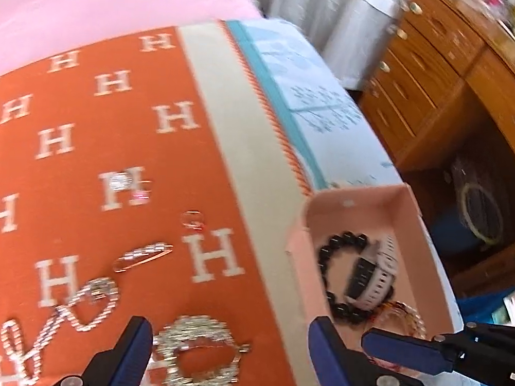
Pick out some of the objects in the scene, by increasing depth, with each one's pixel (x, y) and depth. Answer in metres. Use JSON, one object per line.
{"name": "black bead bracelet", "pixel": [340, 311], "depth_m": 0.265}
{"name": "silver bracelet", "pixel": [99, 288], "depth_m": 0.268}
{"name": "silver hair clip", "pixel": [153, 251], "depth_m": 0.286}
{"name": "small ring", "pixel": [191, 220], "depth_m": 0.303}
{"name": "small ring", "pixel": [141, 193], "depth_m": 0.310}
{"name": "small ring", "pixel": [119, 181], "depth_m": 0.313}

